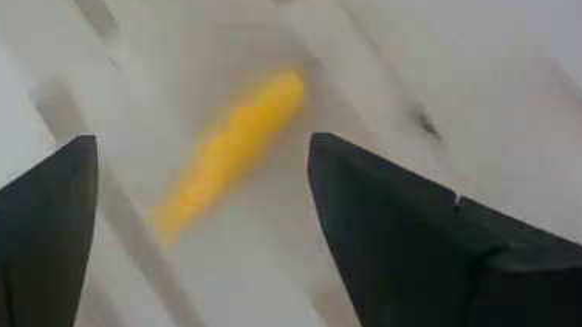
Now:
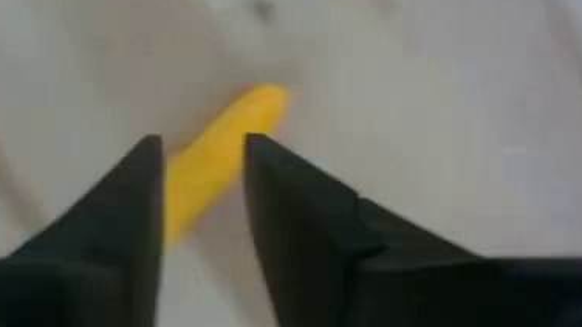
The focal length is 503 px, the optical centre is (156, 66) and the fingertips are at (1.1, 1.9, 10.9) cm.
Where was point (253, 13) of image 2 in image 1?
[415, 125]
